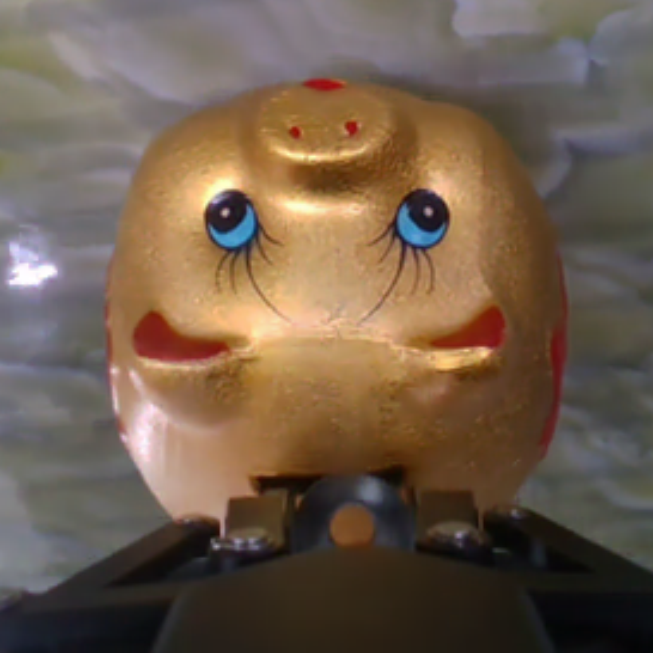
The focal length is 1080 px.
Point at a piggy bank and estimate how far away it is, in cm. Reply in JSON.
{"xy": [333, 319], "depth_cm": 24.5}
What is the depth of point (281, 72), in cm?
32.0
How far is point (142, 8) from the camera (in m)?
0.304
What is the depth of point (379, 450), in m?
0.254
